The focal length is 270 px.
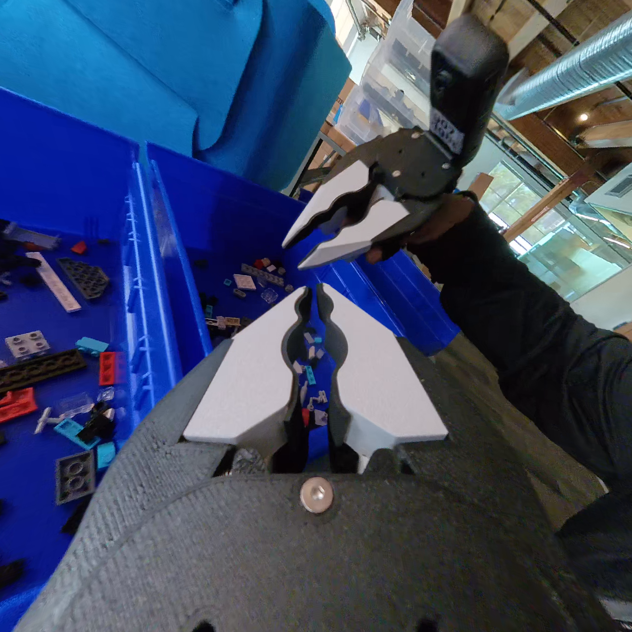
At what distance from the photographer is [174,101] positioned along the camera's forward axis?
0.265 metres

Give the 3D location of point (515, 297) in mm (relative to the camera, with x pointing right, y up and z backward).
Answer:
(237, 22, -315)

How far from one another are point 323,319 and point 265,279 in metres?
0.260

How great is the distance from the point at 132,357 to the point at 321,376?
0.202 meters

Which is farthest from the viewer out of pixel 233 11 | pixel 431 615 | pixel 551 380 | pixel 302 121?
pixel 302 121

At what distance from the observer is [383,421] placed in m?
0.068

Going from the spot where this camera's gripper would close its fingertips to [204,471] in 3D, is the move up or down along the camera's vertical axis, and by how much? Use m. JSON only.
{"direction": "down", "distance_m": 0.050}

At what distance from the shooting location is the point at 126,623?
3.7cm

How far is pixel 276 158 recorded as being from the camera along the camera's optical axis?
336 mm

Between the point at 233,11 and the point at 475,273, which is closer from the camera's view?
the point at 233,11

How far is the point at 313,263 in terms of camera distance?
0.228 m

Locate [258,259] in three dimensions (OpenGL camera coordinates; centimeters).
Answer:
(-8.4, 8.2, -38.7)

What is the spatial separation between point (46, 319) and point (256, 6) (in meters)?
0.296

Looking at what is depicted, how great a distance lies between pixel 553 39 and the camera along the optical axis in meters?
3.957

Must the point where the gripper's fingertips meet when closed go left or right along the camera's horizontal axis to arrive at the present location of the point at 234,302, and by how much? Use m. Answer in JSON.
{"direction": "left", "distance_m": 0.097}

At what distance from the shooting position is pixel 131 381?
15.6cm

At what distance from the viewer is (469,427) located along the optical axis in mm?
66

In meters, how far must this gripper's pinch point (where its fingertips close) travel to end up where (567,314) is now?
0.344

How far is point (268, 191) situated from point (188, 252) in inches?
4.90

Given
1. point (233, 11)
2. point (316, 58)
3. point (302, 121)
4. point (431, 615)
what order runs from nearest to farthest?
point (431, 615) → point (233, 11) → point (316, 58) → point (302, 121)

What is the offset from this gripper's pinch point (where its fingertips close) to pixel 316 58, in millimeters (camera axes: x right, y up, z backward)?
(1, 239, -110)

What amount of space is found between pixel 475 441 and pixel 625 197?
23.179ft

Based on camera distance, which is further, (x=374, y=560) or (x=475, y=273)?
(x=475, y=273)

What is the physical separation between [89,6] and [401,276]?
1.640ft

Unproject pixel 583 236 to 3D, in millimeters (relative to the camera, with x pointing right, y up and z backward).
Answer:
(4936, 1461, -4893)

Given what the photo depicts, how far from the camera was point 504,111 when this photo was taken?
15.034 ft

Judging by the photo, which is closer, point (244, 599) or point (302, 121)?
point (244, 599)
